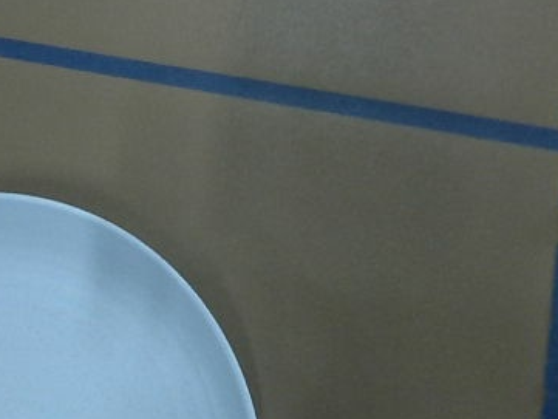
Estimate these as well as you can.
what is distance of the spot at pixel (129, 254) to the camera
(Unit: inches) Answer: About 11.3 in
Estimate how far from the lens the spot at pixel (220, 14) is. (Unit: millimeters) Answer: About 338 mm
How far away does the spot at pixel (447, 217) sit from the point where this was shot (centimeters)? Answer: About 32.1 cm
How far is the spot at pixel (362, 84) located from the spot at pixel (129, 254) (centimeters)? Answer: About 13.3 cm
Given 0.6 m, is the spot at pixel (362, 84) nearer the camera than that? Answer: Yep
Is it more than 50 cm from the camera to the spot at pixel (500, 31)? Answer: Nope
